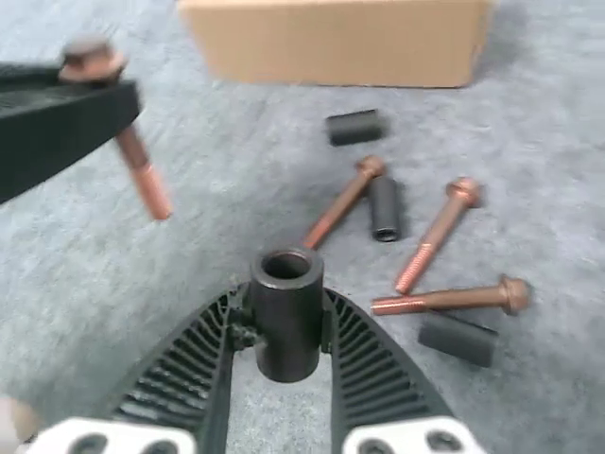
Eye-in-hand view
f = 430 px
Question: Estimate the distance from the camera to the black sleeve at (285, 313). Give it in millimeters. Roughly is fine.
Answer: 111 mm

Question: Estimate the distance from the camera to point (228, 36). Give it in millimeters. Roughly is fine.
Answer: 276 mm

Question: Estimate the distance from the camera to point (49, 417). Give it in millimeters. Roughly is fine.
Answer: 233 mm

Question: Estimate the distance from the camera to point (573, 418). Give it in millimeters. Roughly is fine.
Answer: 188 mm

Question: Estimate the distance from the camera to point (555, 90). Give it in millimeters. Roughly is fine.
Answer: 268 mm

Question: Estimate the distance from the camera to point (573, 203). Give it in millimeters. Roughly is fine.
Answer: 232 mm

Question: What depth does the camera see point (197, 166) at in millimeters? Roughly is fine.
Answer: 291 mm

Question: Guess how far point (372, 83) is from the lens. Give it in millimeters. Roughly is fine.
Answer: 288 mm

